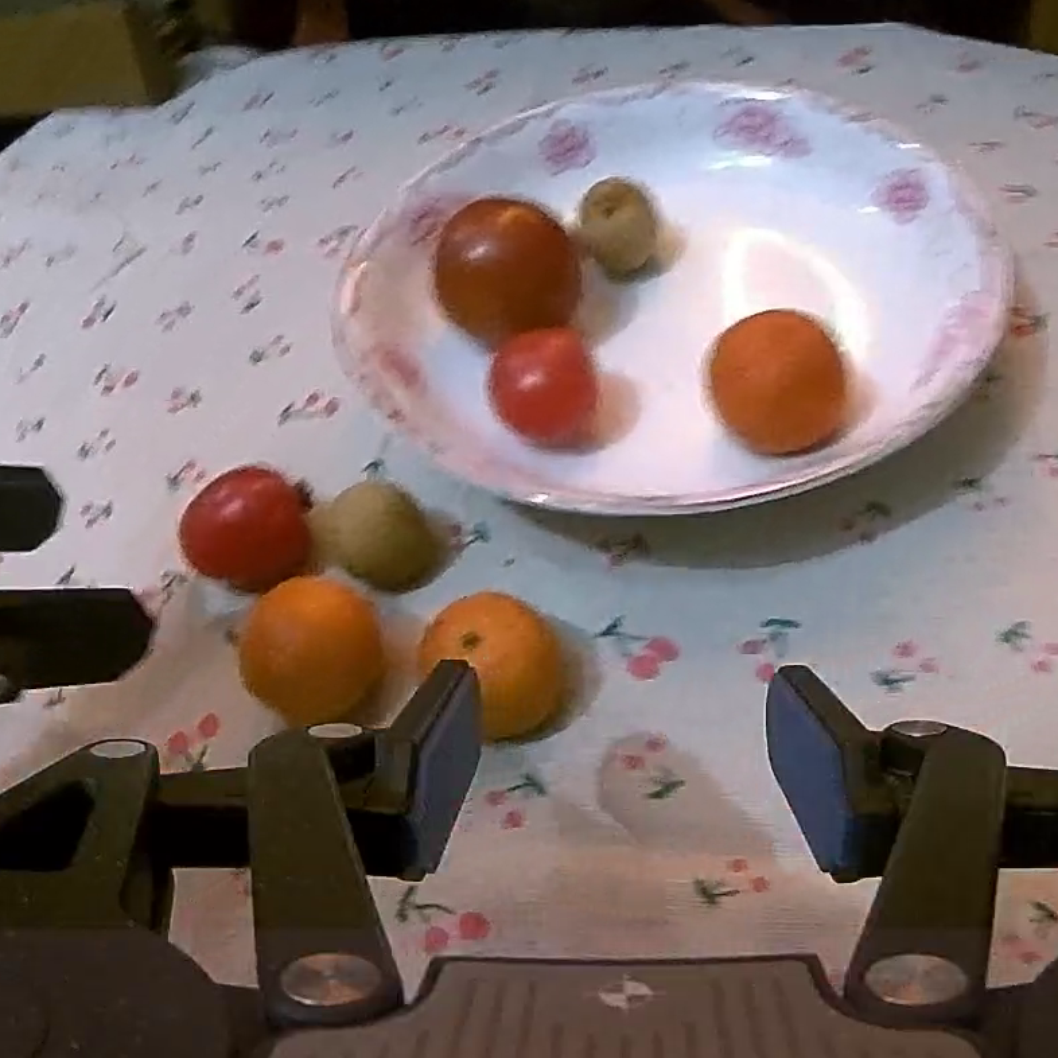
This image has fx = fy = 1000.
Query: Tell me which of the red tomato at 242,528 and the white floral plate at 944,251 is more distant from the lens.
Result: The white floral plate is deeper.
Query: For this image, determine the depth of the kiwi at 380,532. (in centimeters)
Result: Estimated at 23.0 cm.
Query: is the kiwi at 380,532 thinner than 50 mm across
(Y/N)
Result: Y
